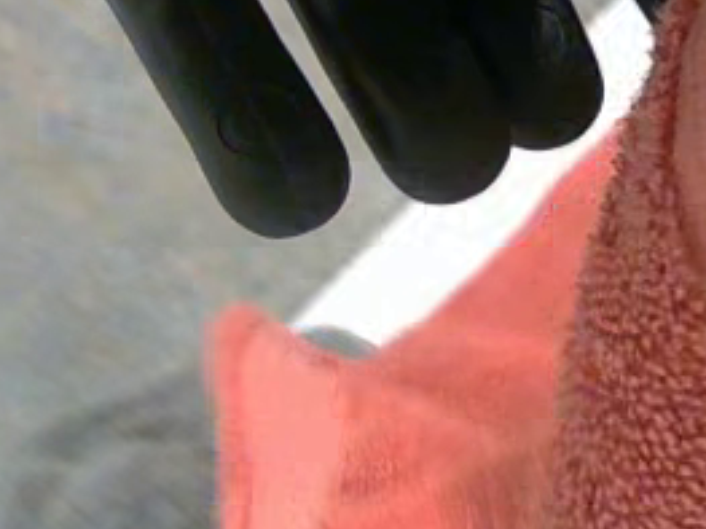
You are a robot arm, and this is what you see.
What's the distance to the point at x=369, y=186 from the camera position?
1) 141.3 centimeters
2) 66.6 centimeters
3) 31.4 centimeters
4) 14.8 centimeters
2

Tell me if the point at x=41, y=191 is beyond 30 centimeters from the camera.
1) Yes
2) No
1

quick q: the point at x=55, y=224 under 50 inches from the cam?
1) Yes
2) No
1

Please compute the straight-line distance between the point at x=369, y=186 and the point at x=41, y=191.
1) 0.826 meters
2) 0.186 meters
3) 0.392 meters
2

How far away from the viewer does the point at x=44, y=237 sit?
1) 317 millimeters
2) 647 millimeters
2

